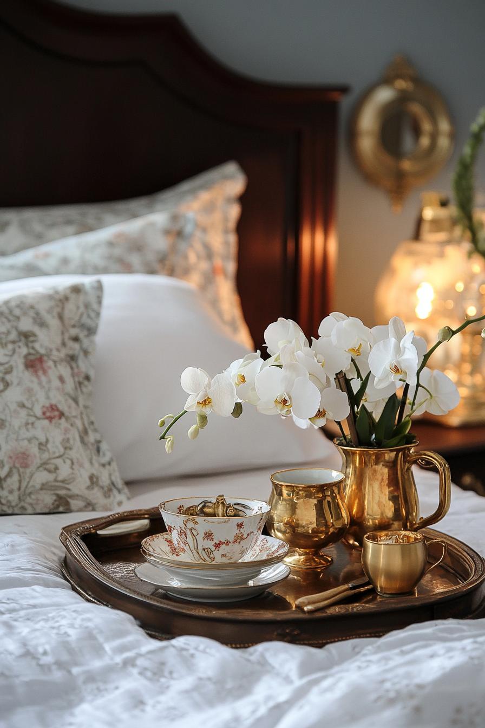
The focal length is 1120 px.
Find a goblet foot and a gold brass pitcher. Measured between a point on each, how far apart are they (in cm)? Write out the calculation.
Goblet foot: pixel (307, 559), depth ≈ 120.8 cm
Gold brass pitcher: pixel (387, 488), depth ≈ 120.7 cm
Gap in the image plane ≈ 11.5 cm
Depth gap = 120.8 - 120.7 = 0.1 cm
Straight-line distance = √(gap in the image plane² + depth gap²) = √(11.5² + 0.1²) = 11.5 cm
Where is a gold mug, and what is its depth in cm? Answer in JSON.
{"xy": [307, 513], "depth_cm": 117.4}
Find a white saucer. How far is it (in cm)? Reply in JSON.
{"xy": [211, 590], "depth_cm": 109.3}
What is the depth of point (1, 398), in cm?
141.6
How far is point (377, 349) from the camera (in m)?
1.157
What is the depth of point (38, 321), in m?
1.491
